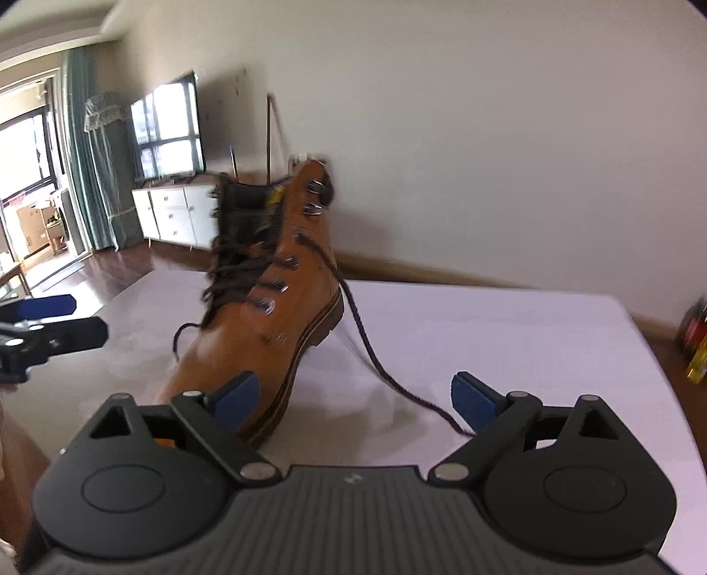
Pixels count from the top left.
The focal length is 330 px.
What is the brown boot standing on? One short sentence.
The brown boot is standing on a white table.

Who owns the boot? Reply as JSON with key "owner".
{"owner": "can't tell from the photo"}

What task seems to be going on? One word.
Lacing

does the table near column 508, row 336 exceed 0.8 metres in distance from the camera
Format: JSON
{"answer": false}

